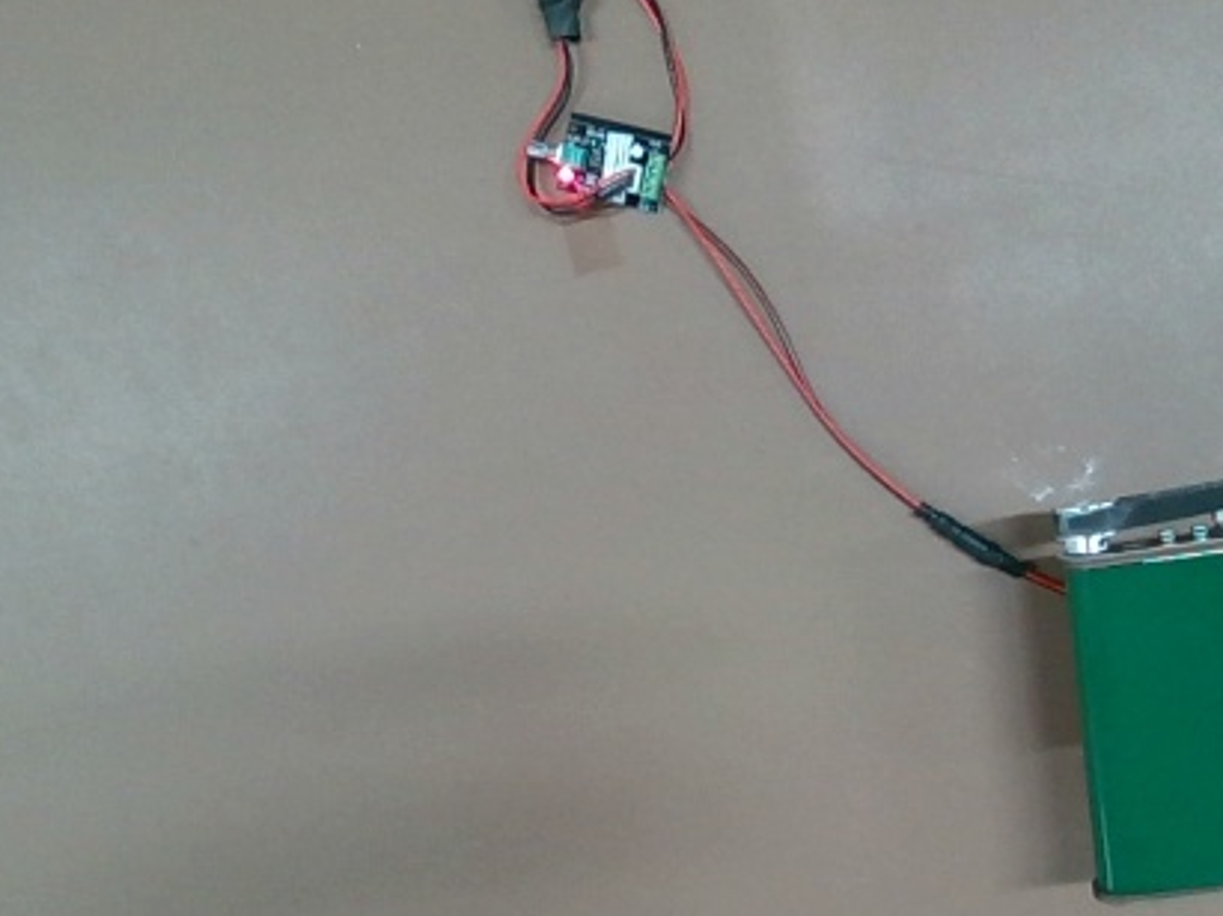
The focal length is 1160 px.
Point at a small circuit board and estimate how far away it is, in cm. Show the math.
Pixel: (608, 156)
Edge pixels: (555, 148), (665, 176)
Size in the image = √((665 - 555)² + (176 - 148)²) = 114 px
Physical size ≈ 5.2 cm
Distance from the camera = focal length · physical size / size in the image = 1160 · 5.2 / 114 = 52.9 cm
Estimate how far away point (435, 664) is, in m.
0.586
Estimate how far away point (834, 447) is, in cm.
55.6
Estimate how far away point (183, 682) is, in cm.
59.6
